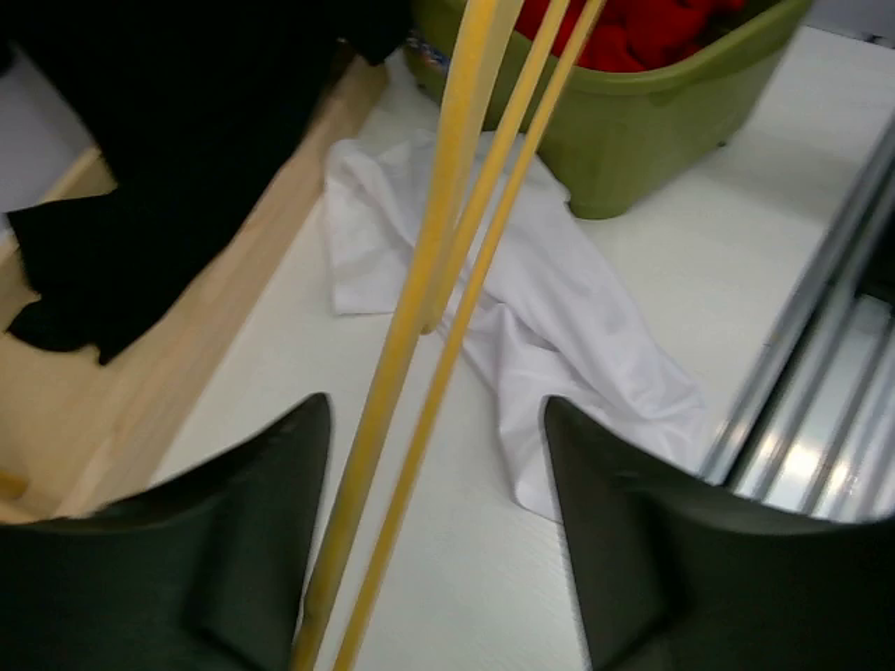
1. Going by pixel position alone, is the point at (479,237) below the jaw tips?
No.
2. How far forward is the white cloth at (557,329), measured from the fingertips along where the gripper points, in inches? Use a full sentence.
Along where the gripper points, the separation between its tips and the white cloth at (557,329) is 7.5 in.
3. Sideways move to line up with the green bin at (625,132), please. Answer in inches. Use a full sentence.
The lateral shift required before the jaws line up with the green bin at (625,132) is 5.2 in right.
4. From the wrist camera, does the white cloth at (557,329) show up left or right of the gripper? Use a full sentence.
With the gripper as reference, the white cloth at (557,329) sits to the right.
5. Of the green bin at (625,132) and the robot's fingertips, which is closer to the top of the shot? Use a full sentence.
The green bin at (625,132) is nearer the top of the shot than the robot's fingertips.
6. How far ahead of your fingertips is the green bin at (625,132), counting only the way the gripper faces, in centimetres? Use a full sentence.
Ignoring sideways offset, the green bin at (625,132) is ahead of the fingertips along the tool axis by 29.9 cm.
